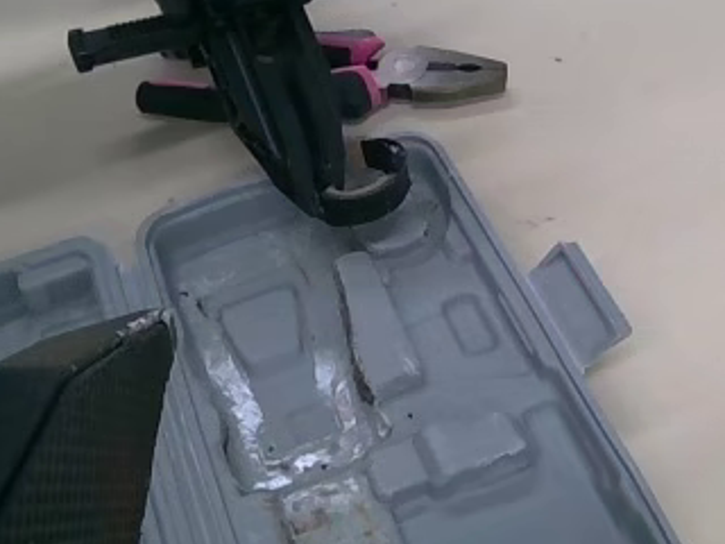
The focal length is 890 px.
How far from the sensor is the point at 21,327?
318mm

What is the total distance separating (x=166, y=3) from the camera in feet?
1.00

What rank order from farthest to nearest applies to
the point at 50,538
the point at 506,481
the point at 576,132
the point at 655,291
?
the point at 576,132 → the point at 655,291 → the point at 506,481 → the point at 50,538

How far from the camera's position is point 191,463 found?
11.02 inches

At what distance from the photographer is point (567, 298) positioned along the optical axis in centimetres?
29.9

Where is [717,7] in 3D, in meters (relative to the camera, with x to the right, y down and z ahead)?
(0.164, -0.122, 0.403)

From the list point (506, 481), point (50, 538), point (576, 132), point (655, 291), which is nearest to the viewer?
point (50, 538)

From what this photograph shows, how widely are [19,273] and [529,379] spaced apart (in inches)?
7.14

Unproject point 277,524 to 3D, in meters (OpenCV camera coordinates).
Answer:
(-0.025, 0.075, 0.270)

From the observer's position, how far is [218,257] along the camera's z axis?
1.088ft

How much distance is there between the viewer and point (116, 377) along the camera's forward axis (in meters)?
0.09

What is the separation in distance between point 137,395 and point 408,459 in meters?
0.19

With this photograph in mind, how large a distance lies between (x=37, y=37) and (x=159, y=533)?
257mm

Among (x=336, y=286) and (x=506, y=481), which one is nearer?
(x=506, y=481)

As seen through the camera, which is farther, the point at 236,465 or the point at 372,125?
the point at 372,125

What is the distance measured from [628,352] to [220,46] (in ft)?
0.56

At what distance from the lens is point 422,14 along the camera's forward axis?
1.348 feet

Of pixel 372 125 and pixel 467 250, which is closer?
pixel 467 250

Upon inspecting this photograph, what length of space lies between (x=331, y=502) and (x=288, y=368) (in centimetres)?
5.0

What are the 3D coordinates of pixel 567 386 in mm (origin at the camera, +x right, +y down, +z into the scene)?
(66, 36, 282)

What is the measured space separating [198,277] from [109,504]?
0.806ft

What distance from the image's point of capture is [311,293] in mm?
319

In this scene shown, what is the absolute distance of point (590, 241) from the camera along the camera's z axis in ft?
1.08
